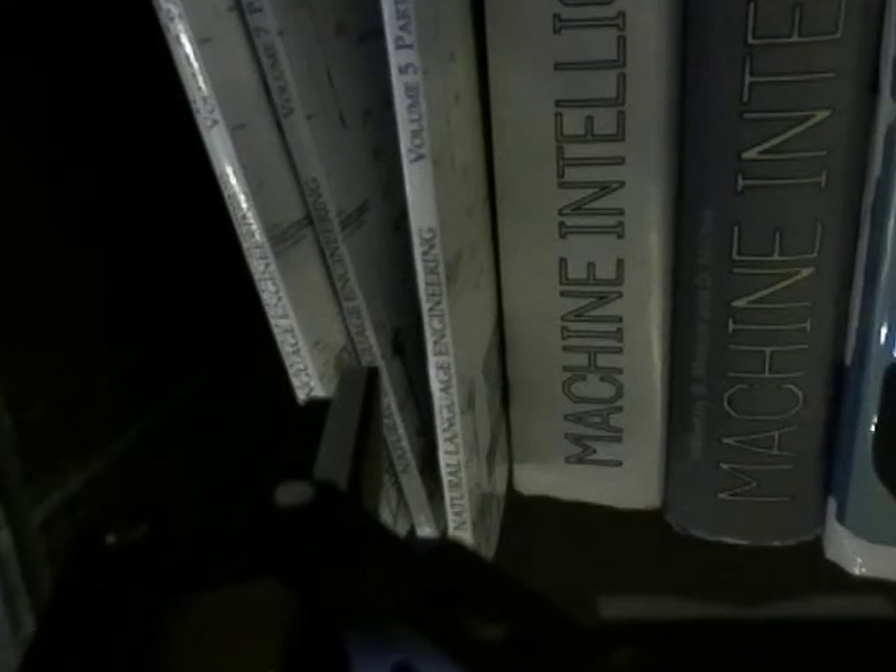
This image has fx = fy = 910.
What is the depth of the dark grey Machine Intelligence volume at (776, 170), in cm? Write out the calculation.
Actual span ≈ 3.8 cm
Opposite edges: (679, 167), (864, 174)
Apparent span = √((864 - 679)² + (174 - 167)²) = 185 px
Distance = focal length × actual span / apparent span = 910 × 3.8 / 185 = 18.7 cm
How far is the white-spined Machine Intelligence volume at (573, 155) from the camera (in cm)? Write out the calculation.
Actual span ≈ 4.1 cm
Opposite edges: (492, 155), (675, 155)
Apparent span = 675 - 492 = 183 px
Distance = focal length × actual span / apparent span = 910 × 4.1 / 183 = 20.4 cm
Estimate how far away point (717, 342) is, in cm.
21.4
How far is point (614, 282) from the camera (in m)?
0.22
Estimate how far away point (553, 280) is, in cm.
21.9
